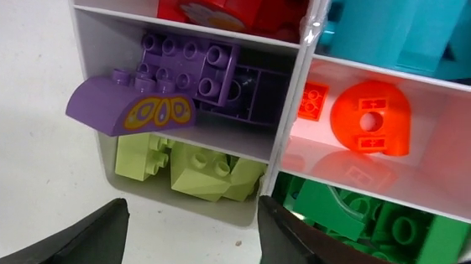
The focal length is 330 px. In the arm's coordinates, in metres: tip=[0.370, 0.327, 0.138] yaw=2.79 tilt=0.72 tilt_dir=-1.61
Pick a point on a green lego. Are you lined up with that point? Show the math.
Green lego: at (141, 155)
Spot straight below the gripper: (216, 178)
Error right in the image ≈ -0.043 m
Error up in the image ≈ 0.014 m
Image right, in the arm's axes = (cos(yaw), sin(yaw)) = (cos(2.79), sin(2.79)) = (-0.939, 0.344)
Image up, in the arm's axes = (-sin(yaw), cos(yaw)) = (-0.344, -0.939)
Move = error right * image right + error up * image up = -0.043 * (-0.939, 0.344) + 0.014 * (-0.344, -0.939) = (0.036, -0.028) m
New position = tip + move = (0.370, 0.327) + (0.036, -0.028) = (0.406, 0.299) m
Distance to move = sqrt(0.036^2 + (-0.028)^2) = 0.046 m
Lined up (within 0.02 m)? 0.046 >= 0.02, so no
